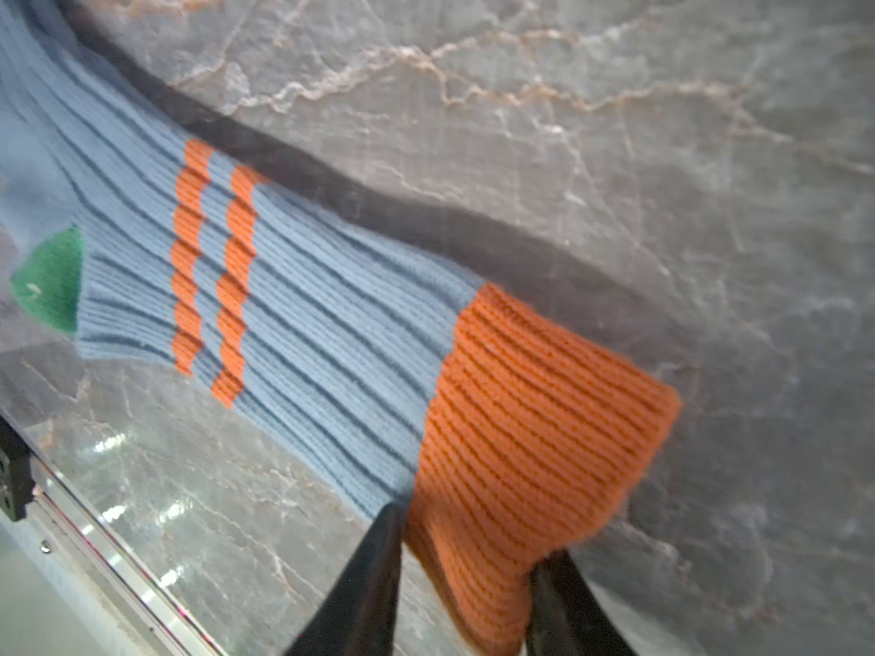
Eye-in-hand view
The gripper's remaining advance to be level with the matching sock at (442, 402) is 0.7 cm.
Relative to the gripper, the orange cuff at (515, 445) is on the right.
The TCP, moving up or down in the tool frame to center on the matching sock at (442, 402), needs to go 3.3 cm up.
